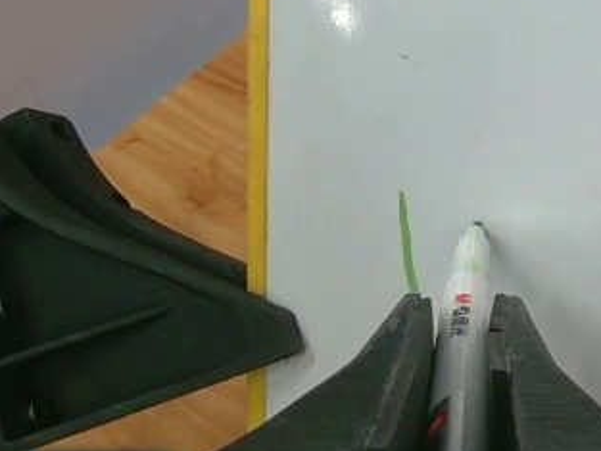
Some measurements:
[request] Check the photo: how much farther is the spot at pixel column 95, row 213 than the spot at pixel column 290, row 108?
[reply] around 4.3 centimeters
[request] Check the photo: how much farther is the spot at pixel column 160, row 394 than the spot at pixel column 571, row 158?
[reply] around 5.6 centimeters
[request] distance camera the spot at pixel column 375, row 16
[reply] around 19.2 centimeters
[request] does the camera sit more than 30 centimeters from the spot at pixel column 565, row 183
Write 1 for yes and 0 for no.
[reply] 0
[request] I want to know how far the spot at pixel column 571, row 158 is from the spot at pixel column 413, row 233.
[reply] around 4.5 centimeters
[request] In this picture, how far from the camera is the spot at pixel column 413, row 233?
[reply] around 20.1 centimeters
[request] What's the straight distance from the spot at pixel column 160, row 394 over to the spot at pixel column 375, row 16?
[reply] around 11.2 centimeters
